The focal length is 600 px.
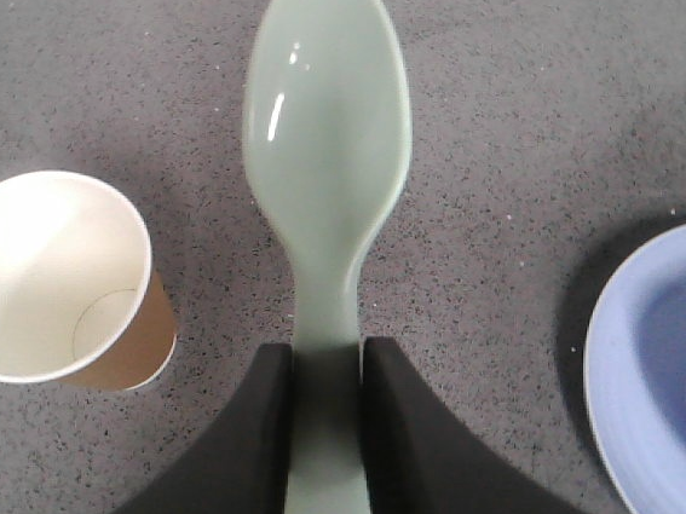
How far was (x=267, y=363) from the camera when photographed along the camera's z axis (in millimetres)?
106

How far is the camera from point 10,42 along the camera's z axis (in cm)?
42.9

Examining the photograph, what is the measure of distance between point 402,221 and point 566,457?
0.544 ft

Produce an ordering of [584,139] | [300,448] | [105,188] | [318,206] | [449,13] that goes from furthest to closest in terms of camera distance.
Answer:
[449,13] → [584,139] → [105,188] → [318,206] → [300,448]

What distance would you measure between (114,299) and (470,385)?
0.706ft

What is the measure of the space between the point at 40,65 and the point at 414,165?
0.278 m

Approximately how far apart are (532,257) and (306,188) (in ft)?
0.899

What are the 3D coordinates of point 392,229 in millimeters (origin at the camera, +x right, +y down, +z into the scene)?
(32, -18, 388)

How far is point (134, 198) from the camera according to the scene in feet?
1.266

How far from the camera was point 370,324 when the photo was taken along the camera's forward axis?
0.364 m

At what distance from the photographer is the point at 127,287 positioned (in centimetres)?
35.3

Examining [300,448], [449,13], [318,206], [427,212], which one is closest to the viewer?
[300,448]

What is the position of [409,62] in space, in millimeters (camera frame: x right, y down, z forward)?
(49, -144, 438)

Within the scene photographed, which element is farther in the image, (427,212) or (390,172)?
(427,212)

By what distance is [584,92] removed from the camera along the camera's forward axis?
43.9 centimetres

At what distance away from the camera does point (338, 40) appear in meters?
0.158

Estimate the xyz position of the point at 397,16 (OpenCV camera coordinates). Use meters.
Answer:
(0.042, -0.185, 0.455)

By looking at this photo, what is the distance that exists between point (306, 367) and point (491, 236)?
29.3 cm

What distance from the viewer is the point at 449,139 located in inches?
16.38

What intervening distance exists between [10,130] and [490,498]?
16.93 inches

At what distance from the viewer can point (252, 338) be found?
35.7cm

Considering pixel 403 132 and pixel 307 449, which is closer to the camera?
pixel 307 449

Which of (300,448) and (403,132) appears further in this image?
(403,132)
